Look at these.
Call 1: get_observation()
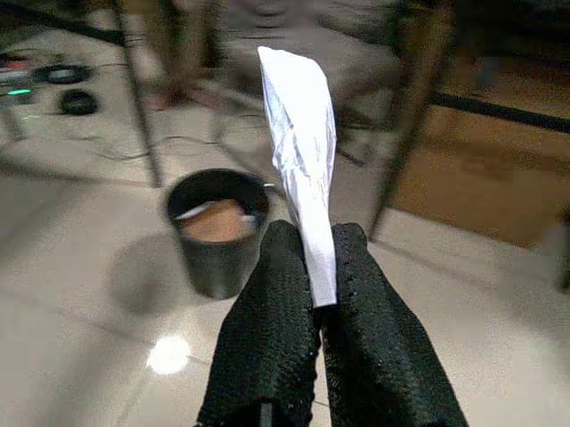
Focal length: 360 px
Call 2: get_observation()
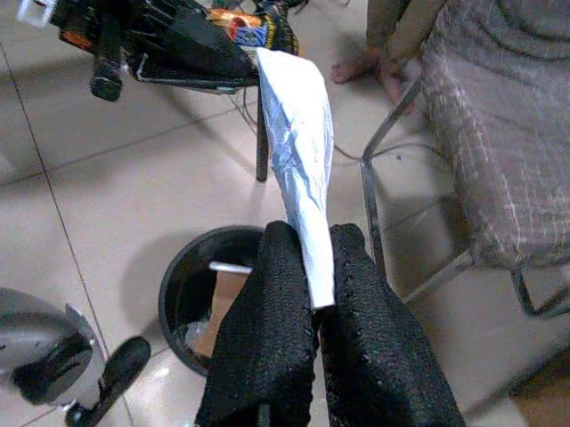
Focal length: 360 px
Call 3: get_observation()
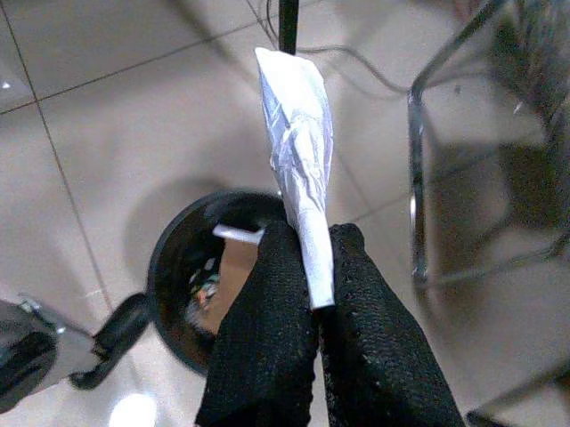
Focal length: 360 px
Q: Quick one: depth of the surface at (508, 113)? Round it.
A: about 85 centimetres
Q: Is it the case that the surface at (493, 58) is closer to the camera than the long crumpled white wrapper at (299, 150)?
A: no
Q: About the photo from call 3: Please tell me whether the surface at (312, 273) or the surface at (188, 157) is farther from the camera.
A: the surface at (188, 157)
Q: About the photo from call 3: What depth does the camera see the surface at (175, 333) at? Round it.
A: about 48 centimetres
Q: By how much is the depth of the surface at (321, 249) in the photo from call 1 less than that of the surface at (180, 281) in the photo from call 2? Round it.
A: 53 centimetres
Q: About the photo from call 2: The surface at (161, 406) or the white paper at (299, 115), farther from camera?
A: the surface at (161, 406)
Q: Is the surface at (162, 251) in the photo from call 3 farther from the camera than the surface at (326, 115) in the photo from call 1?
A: yes
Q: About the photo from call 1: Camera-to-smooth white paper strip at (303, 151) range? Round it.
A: about 9 centimetres
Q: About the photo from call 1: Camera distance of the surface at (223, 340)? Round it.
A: about 6 centimetres
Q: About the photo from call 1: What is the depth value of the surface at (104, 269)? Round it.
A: about 97 centimetres
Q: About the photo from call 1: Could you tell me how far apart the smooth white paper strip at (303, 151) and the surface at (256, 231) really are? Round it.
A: about 72 centimetres
